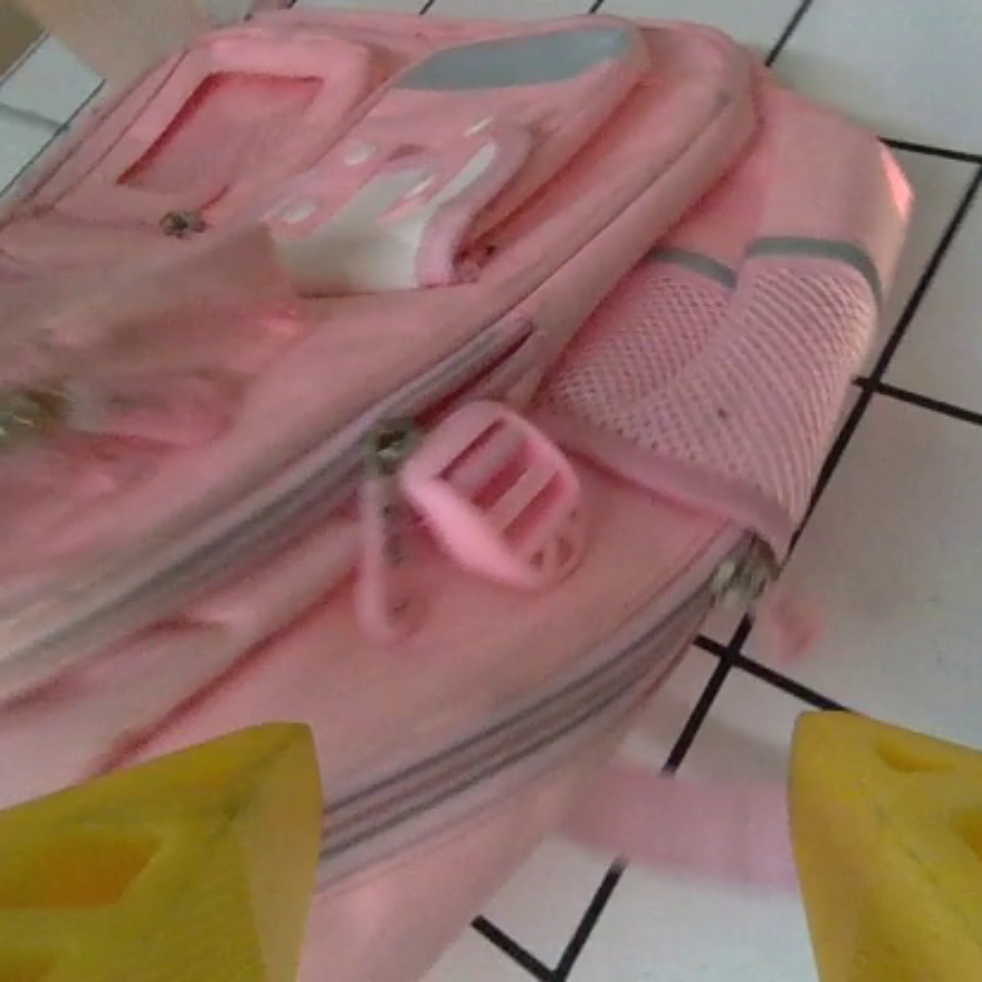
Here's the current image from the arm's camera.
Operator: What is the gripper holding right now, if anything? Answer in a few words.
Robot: Nothing, the jaws are open.
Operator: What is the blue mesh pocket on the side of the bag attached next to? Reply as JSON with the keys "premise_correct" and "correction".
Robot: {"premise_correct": false, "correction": "The mesh pocket on the side of the bag is pink, not blue."}
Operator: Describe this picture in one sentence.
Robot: A pink backpack with zippers and a mesh side pocket lies on a white tiled floor with dark grout lines, with two yellow gripper fingers in the foreground.
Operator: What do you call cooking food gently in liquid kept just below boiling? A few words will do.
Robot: Simmering
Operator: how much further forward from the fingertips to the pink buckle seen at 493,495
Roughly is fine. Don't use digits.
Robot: ten centimetres
